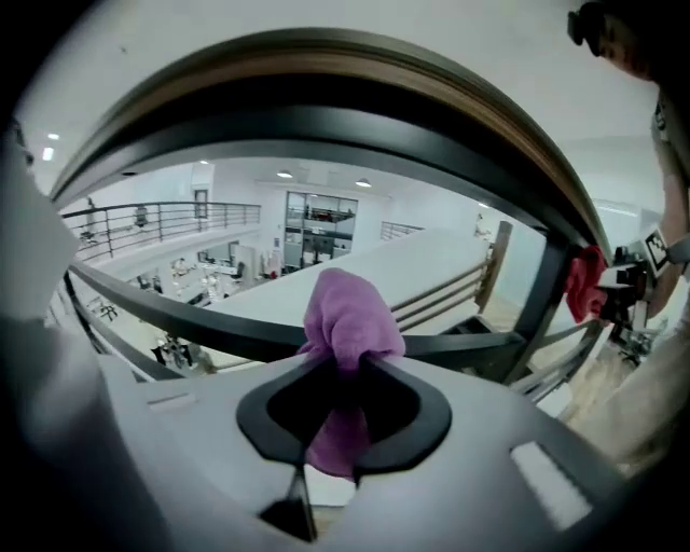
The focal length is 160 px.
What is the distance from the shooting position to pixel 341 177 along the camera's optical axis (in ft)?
19.950

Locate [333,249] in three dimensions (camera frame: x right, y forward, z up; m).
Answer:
(-0.776, 7.829, 1.014)

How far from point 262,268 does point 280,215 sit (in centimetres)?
280.7

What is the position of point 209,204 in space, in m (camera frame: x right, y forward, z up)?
(-3.996, 3.597, 1.888)

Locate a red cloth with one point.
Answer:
(584,284)

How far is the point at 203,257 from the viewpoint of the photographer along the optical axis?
729.2 centimetres

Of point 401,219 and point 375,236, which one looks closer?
point 401,219

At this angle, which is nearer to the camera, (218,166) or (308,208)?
(218,166)

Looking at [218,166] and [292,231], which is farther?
[292,231]

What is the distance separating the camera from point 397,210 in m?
5.809

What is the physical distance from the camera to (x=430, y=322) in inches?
71.38

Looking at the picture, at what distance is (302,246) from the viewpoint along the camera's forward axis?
25.217ft

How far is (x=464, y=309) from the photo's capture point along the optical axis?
1.790m

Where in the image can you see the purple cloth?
[346,322]

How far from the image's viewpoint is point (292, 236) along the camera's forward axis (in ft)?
24.649

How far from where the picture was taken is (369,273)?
168.5cm

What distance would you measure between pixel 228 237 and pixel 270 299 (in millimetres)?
4323

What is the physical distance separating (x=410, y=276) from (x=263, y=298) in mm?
1698

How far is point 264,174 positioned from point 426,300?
754.4 cm
